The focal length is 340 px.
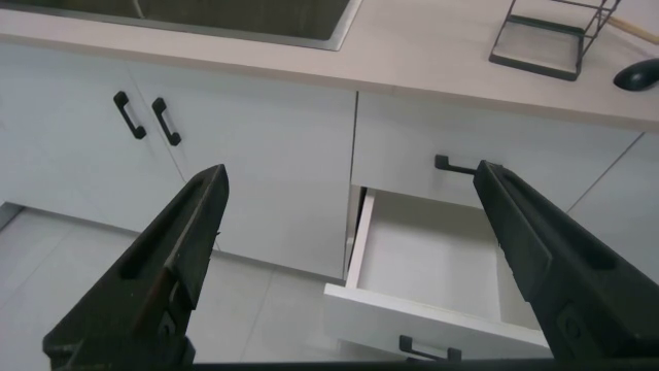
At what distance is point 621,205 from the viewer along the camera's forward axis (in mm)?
469

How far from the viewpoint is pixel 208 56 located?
0.44m

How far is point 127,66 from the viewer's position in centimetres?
49.1

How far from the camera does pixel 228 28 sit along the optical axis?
1.608ft

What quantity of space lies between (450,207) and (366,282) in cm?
28.5

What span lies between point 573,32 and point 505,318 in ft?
1.60

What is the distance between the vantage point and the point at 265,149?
1.854 ft

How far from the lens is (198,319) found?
0.93 m

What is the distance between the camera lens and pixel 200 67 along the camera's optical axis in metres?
0.45

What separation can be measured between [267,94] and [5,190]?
1.01 metres

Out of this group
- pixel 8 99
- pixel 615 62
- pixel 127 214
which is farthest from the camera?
pixel 127 214

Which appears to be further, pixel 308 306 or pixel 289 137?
pixel 308 306

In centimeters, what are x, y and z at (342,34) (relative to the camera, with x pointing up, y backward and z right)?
(22.8, -47.7, 2.4)

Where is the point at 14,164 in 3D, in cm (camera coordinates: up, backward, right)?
(7.1, -83.2, -78.7)

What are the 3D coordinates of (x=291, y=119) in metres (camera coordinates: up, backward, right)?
(0.109, -0.495, -0.051)

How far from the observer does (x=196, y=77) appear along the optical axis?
1.564 ft

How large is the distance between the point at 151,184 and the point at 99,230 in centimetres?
51.2

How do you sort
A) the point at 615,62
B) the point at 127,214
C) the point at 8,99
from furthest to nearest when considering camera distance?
1. the point at 127,214
2. the point at 8,99
3. the point at 615,62

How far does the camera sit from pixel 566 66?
16.54 inches

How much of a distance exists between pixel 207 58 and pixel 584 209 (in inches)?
23.07

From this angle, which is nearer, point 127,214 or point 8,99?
point 8,99

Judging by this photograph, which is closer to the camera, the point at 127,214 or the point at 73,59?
the point at 73,59

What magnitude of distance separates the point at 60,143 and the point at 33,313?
22.06 inches
